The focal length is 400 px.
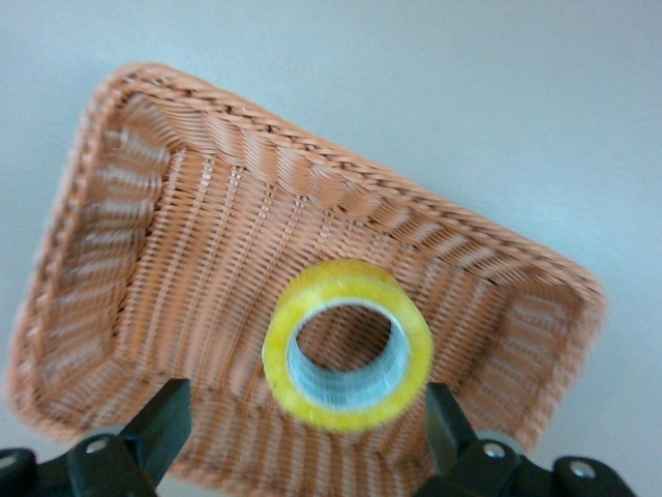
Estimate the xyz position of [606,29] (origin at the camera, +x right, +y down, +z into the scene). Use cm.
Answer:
(19.8, -16.2, 28.9)

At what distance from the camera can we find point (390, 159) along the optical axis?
298 mm

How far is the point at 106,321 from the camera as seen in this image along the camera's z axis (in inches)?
11.57

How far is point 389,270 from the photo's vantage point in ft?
1.01

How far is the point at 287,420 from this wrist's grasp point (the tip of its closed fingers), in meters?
0.18

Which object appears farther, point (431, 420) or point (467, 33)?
point (467, 33)

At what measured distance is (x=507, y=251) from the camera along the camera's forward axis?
0.25 metres

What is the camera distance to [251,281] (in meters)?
0.30

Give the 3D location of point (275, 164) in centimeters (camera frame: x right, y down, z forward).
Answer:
(-3.8, -5.8, 26.2)

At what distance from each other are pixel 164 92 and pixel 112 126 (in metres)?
0.04

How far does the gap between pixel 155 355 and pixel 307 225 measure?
15.6cm

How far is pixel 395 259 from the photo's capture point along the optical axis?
1.006 feet

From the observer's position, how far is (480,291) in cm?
31.6

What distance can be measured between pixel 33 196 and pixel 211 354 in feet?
0.56

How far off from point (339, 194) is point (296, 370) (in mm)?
126

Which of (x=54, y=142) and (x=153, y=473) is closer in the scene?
(x=153, y=473)

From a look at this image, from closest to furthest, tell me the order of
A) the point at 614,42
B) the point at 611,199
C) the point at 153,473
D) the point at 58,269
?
the point at 153,473, the point at 58,269, the point at 614,42, the point at 611,199

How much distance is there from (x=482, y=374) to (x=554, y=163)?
0.17 metres

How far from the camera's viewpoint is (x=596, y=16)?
28.7 cm

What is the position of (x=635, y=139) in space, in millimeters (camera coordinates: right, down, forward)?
(234, -88, 309)

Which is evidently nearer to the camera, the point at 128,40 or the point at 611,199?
the point at 128,40

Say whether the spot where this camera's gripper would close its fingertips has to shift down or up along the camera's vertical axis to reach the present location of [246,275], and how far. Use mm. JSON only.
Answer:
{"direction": "up", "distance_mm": 45}

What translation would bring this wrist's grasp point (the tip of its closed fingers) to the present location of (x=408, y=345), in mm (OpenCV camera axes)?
(59, -1, 101)

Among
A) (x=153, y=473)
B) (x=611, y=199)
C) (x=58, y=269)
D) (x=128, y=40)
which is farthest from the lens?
(x=611, y=199)

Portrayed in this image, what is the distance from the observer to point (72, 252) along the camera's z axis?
24.0cm

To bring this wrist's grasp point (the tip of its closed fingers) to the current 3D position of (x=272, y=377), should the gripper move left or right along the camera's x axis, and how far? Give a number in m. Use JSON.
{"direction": "left", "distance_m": 0.031}

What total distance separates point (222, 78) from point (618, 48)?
0.29 metres
